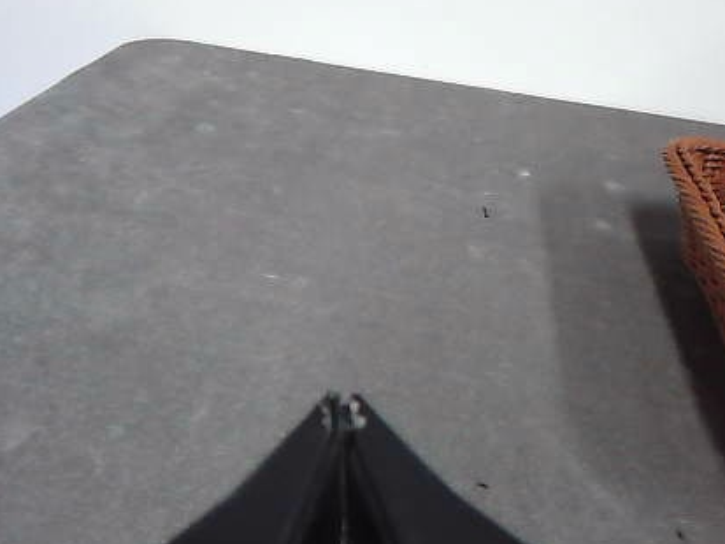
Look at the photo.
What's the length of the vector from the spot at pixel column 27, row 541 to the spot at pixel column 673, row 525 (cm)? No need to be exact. 22 centimetres
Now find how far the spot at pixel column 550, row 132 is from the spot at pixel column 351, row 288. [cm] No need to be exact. 32 centimetres
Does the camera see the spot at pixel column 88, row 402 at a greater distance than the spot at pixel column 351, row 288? no
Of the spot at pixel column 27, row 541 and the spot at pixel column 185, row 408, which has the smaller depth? the spot at pixel column 27, row 541
